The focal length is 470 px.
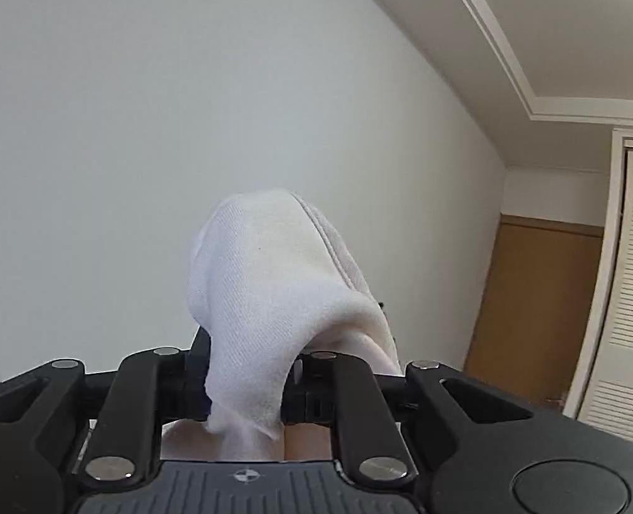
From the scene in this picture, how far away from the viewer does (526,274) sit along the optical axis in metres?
2.712

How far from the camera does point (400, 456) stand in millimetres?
69

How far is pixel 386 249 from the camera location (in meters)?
2.004

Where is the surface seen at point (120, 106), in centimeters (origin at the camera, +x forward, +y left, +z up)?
(105.1, 48.4, 37.6)

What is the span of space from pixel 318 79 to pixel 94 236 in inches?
38.13

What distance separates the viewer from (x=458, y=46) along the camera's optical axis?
187.3 centimetres

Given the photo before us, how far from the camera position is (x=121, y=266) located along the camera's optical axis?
3.636 ft

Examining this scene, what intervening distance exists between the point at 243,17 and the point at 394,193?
100.2cm

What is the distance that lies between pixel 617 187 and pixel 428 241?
107.3cm

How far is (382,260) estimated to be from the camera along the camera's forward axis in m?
1.992

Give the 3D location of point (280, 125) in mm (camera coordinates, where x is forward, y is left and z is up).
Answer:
(1485, 112, 429)

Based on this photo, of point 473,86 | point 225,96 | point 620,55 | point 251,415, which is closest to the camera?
point 251,415

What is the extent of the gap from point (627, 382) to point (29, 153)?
2.569m

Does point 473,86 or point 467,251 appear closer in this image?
point 473,86

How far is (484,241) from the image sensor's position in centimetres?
280.1

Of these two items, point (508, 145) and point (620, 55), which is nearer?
point (620, 55)

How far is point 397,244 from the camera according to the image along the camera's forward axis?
2061 millimetres

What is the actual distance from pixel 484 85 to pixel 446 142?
359mm

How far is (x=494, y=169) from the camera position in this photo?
2.827 metres

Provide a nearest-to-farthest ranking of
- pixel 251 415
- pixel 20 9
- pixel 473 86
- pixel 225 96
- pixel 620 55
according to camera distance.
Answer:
1. pixel 251 415
2. pixel 20 9
3. pixel 225 96
4. pixel 620 55
5. pixel 473 86

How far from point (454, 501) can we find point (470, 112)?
2650mm

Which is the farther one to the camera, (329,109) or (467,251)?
(467,251)

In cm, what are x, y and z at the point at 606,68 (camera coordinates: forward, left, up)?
(173.8, -138.6, 82.1)
